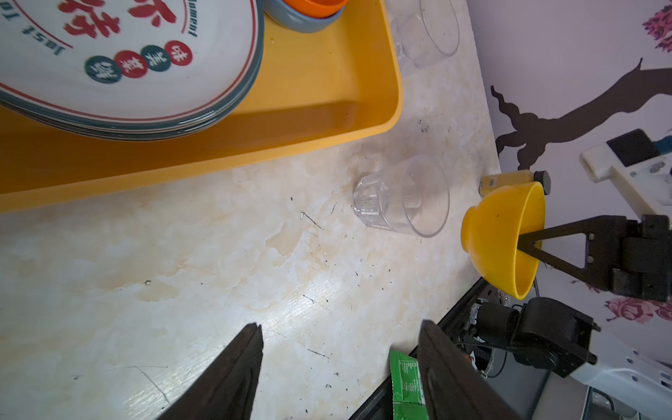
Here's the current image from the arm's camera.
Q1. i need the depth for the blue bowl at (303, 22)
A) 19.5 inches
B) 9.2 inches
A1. B

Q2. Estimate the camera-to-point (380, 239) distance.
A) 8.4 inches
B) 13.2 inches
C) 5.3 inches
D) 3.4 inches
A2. B

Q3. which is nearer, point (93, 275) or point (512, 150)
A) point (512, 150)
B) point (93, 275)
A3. B

